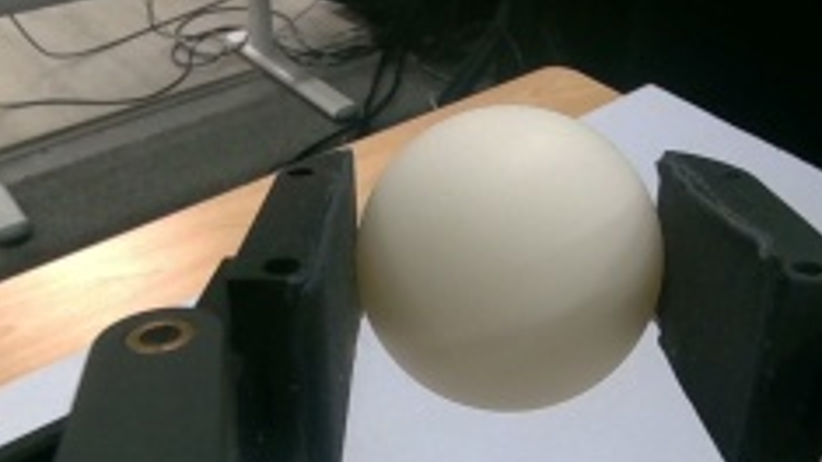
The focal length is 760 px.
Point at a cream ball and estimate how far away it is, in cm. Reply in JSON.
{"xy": [508, 257], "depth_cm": 9.7}
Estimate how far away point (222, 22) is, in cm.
230.4
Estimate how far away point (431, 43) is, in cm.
201.7
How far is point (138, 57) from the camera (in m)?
2.105
